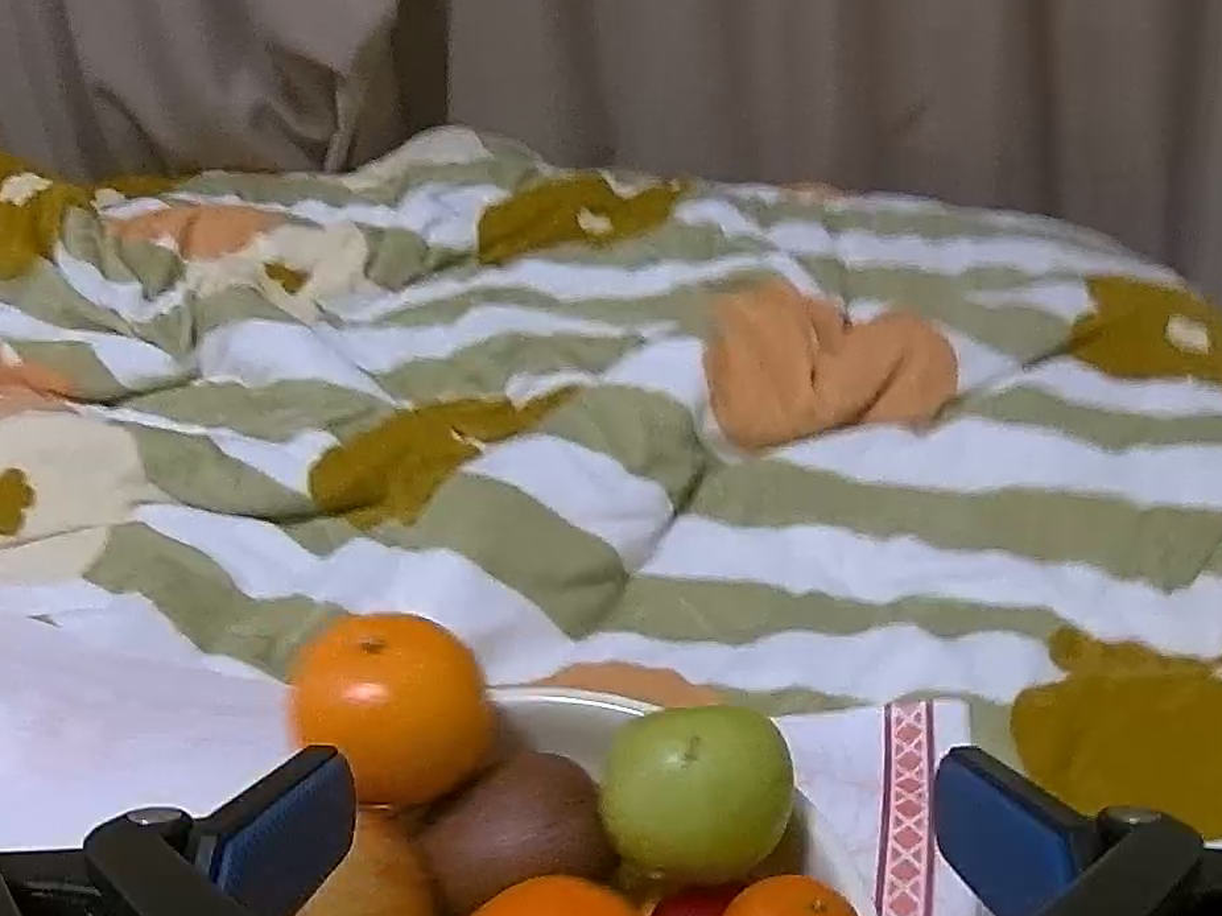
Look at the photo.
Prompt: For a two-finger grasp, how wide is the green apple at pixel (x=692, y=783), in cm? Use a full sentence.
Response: The estimated width of the green apple at pixel (x=692, y=783) is 5.1 cm.

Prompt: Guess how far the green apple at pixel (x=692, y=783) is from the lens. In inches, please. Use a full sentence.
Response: From the lens, the green apple at pixel (x=692, y=783) is about 9.7 in away.

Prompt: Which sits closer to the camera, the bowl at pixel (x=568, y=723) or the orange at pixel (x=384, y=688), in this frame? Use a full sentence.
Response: Comparing the bowl at pixel (x=568, y=723) with the orange at pixel (x=384, y=688), the nearer to the camera is the orange.

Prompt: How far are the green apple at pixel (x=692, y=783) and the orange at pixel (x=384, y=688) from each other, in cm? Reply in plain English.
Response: Straight-line distance, the green apple at pixel (x=692, y=783) to the orange at pixel (x=384, y=688): 8.7 cm.

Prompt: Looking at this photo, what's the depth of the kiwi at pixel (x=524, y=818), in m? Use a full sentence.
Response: In this image, the depth of the kiwi at pixel (x=524, y=818) is roughly 0.263 m.

